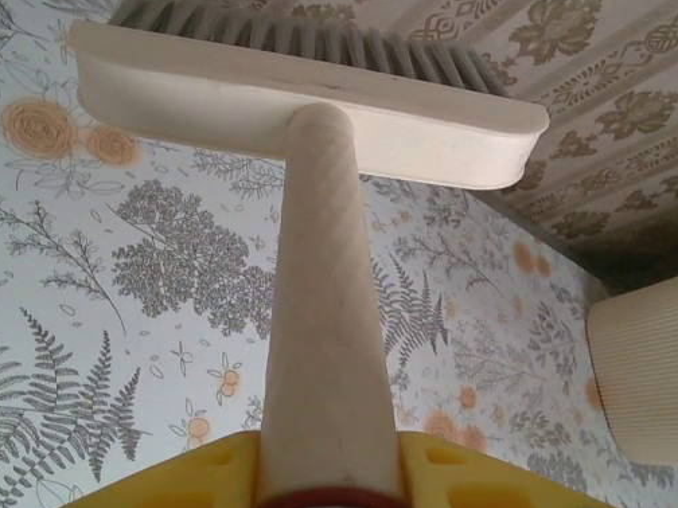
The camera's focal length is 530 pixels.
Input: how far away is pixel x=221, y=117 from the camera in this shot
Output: The image puts pixel x=221, y=117 at a depth of 0.153 m.
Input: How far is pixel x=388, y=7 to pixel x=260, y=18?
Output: The distance of pixel x=388, y=7 from pixel x=260, y=18 is about 0.296 m.
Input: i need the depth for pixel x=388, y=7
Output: Seen from the camera, pixel x=388, y=7 lies at a depth of 0.439 m.
